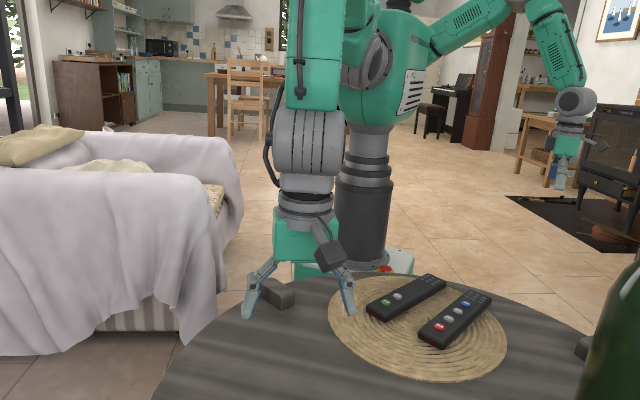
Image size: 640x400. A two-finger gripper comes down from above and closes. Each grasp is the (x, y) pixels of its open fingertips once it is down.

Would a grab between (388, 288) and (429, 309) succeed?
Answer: Yes

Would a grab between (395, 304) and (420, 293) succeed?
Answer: No

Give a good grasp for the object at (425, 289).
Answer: [[388, 290], [428, 308]]

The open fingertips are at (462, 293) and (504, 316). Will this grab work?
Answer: No

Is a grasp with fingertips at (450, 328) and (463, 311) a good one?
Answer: No

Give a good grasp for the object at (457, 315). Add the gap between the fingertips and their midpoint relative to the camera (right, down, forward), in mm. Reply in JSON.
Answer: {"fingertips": [[438, 308], [482, 328]], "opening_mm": 77, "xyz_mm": [233, 196, 682]}

